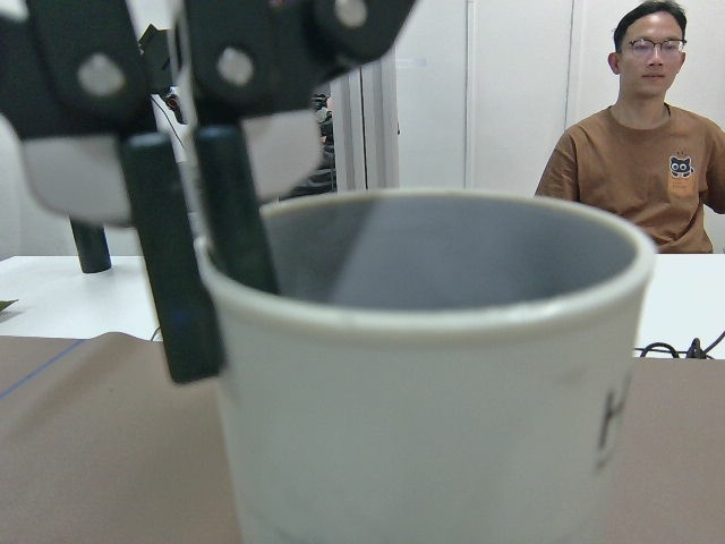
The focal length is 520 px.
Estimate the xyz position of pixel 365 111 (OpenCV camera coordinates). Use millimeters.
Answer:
(1, -153, 505)

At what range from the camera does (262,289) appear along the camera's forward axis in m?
0.109

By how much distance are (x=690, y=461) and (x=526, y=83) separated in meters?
2.129

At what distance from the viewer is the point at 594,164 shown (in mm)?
1507

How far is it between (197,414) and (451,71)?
2.101 metres

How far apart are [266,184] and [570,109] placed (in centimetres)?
244.4

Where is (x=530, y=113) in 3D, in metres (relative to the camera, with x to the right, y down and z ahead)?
(0.732, -0.687, 2.299)

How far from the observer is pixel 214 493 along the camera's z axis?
412 millimetres

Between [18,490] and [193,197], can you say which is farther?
[18,490]

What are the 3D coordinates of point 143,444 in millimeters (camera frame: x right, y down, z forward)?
(-200, 158, 475)

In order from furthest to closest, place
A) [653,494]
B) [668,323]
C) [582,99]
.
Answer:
[582,99]
[668,323]
[653,494]

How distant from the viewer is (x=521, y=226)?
0.514ft

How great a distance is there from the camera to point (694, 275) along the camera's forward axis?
41.60 inches

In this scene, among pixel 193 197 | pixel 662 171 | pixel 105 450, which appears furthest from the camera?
pixel 662 171

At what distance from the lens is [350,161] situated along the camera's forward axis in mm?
524

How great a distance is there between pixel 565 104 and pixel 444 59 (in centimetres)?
56.0

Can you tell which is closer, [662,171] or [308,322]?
[308,322]

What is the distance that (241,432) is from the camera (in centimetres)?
11.1

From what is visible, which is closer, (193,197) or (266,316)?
(266,316)

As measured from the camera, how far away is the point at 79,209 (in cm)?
9.8

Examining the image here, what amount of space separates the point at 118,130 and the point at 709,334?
0.945m

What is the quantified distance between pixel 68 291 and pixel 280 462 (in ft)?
4.188

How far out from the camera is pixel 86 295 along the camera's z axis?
1166 millimetres
